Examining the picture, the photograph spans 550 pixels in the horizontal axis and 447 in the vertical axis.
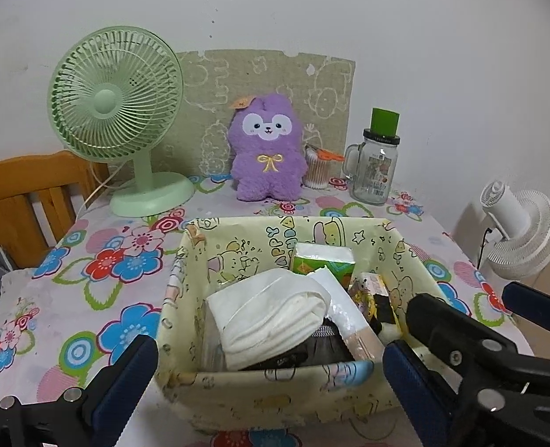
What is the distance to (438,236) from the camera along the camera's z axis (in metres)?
0.438

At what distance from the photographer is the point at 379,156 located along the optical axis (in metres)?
0.475

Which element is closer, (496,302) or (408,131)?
(496,302)

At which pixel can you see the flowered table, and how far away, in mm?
[46, 327], 218 mm

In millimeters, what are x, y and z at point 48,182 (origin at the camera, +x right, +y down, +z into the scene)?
(-579, -131, 516)

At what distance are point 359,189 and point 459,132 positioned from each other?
1.308 feet

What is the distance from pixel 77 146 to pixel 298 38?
462mm

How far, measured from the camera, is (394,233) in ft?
0.797

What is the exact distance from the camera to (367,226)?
0.257 meters

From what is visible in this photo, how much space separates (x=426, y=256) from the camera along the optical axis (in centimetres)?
38.2

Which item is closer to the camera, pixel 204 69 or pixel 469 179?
pixel 204 69

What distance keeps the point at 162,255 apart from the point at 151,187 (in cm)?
19.6

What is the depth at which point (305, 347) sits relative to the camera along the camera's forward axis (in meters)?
0.195

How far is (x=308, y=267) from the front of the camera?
0.754 ft

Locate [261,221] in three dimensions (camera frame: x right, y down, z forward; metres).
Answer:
(-0.012, -0.002, 0.242)

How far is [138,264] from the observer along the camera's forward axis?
0.329 m

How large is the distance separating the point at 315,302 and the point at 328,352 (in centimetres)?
5.9

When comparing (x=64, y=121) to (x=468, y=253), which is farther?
(x=468, y=253)
